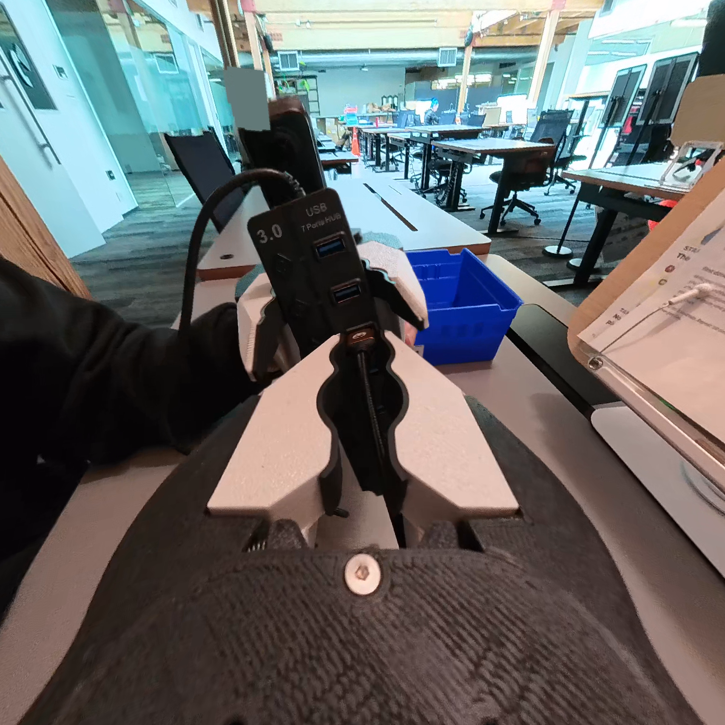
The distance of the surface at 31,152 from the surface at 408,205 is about 3767 millimetres.
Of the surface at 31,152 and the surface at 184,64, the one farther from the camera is the surface at 184,64.
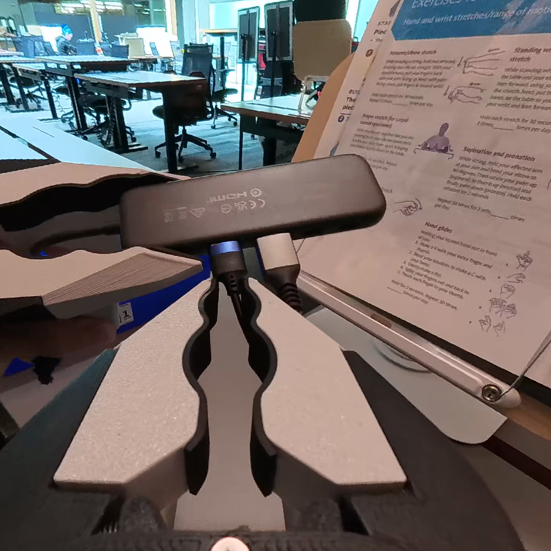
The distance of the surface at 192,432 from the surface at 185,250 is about 97 millimetres.
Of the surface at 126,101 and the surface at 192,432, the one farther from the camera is the surface at 126,101.
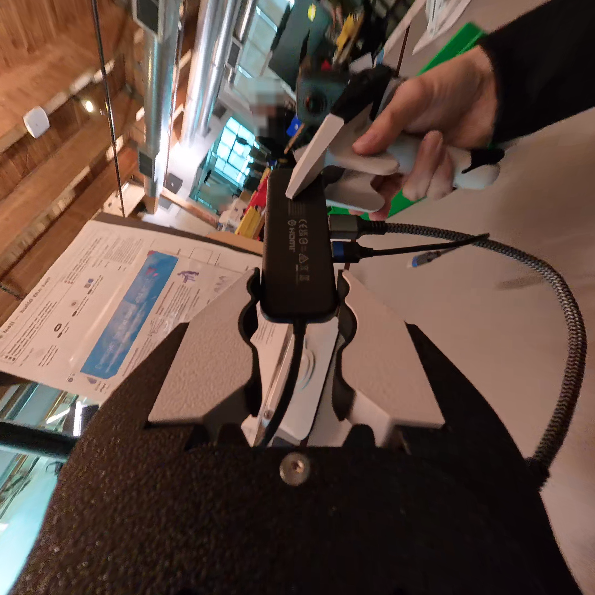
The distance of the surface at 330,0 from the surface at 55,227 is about 5988 millimetres.
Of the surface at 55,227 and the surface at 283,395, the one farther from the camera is the surface at 55,227.
